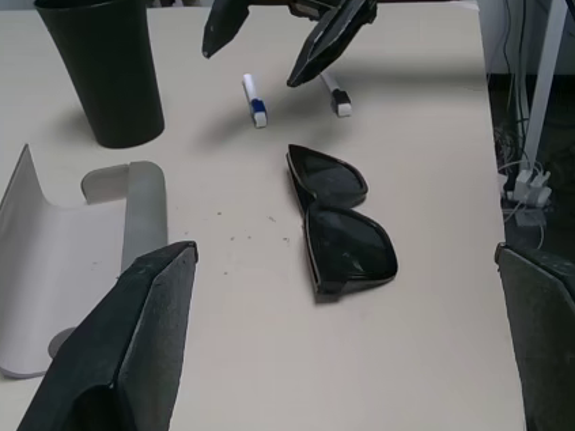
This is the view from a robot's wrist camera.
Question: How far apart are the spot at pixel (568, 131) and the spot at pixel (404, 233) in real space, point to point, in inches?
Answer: 71.5 in.

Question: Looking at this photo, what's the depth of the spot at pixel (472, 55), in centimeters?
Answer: 54.3 cm.

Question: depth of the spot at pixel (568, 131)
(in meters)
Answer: 1.852 m.

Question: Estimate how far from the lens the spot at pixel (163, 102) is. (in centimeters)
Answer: 52.2 cm.

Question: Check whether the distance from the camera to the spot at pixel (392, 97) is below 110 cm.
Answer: Yep.

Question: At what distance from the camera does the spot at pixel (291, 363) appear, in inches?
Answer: 9.9 in.

